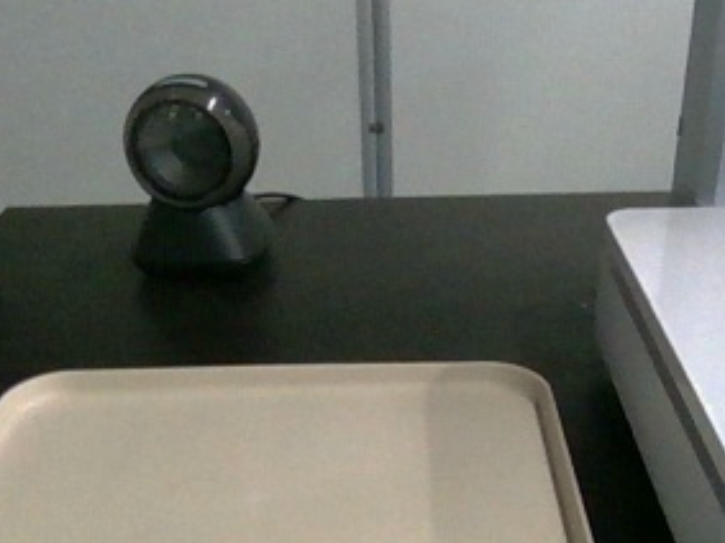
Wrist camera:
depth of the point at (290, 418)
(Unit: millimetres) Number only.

559

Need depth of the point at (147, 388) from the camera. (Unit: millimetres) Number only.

595

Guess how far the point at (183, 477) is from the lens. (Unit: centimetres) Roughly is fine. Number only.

51

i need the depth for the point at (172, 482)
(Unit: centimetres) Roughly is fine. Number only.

51

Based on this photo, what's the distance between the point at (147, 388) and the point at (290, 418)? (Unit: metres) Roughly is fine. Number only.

0.09

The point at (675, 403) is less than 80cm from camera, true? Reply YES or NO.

YES

